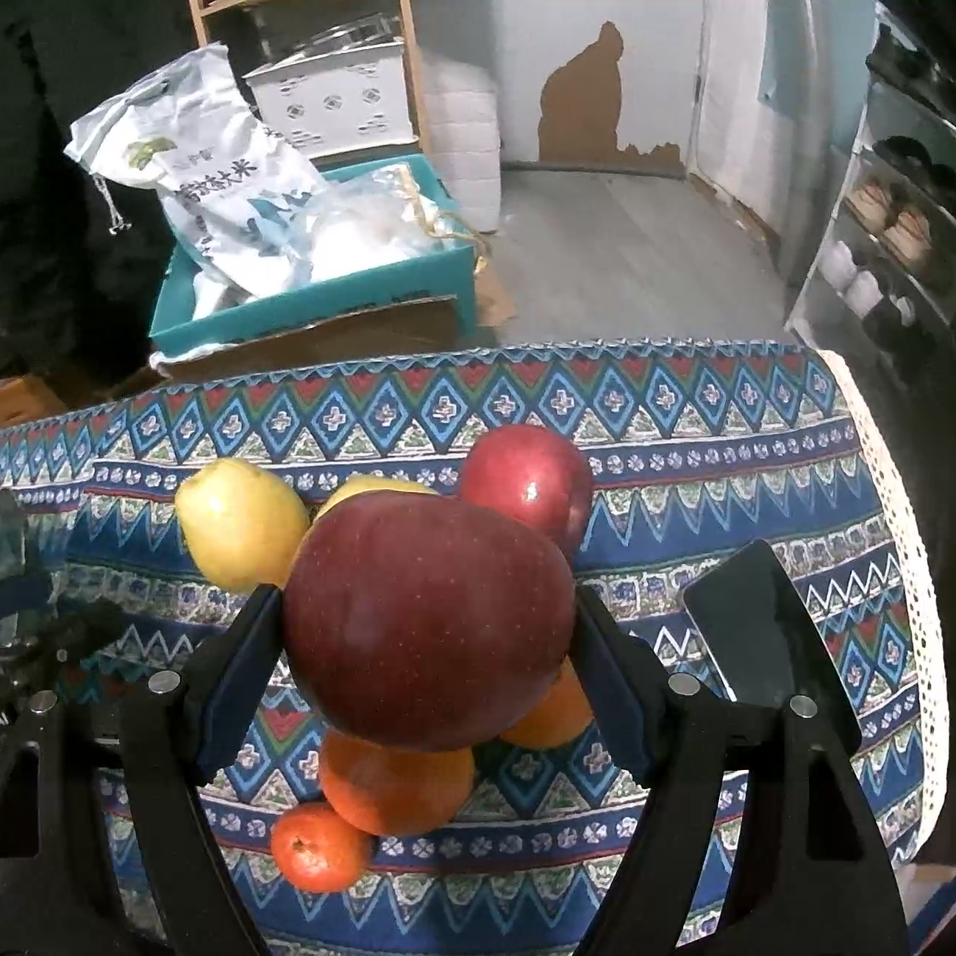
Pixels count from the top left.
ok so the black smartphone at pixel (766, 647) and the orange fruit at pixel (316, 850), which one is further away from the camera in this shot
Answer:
The black smartphone.
